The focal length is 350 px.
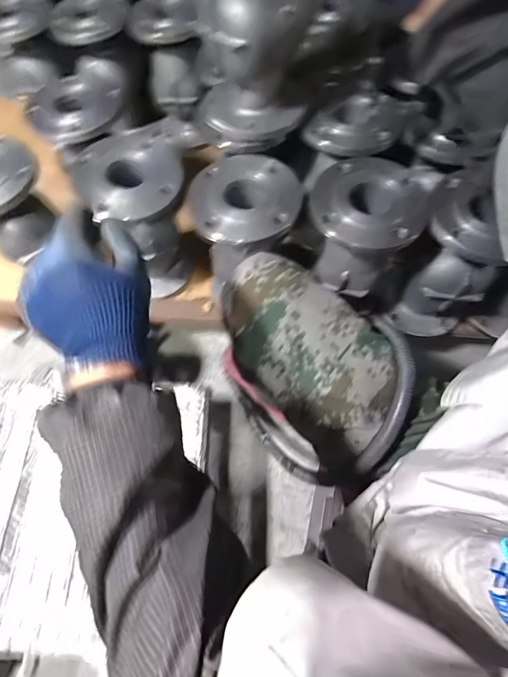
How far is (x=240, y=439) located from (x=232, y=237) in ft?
1.57

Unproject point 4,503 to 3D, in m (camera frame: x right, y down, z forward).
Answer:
(-0.411, 0.272, 0.570)

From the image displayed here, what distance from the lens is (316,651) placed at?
0.14 metres

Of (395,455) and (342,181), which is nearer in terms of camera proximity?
(395,455)

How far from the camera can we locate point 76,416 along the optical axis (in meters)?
0.21

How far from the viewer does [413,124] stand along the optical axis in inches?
21.58

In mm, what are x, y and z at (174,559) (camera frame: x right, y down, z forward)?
(-44, 123, 194)

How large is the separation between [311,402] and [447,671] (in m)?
0.30

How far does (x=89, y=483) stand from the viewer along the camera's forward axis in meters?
0.20

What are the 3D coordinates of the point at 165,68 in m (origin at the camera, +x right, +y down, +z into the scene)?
(-0.204, -0.623, 0.796)

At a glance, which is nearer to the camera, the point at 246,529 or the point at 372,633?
the point at 372,633

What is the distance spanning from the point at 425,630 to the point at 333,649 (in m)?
0.04

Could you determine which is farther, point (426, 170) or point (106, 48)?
point (106, 48)

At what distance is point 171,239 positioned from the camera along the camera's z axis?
628 millimetres

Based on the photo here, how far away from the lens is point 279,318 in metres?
0.40

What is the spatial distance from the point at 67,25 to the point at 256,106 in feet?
1.77

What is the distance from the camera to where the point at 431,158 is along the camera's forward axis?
573 millimetres

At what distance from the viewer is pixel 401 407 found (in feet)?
1.29

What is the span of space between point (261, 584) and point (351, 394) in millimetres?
258

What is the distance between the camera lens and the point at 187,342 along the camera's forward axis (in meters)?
0.91

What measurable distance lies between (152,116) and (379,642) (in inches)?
44.45

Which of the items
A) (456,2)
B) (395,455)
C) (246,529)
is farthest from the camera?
(246,529)

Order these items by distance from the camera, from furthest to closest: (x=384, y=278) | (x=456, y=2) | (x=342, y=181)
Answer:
1. (x=384, y=278)
2. (x=342, y=181)
3. (x=456, y=2)
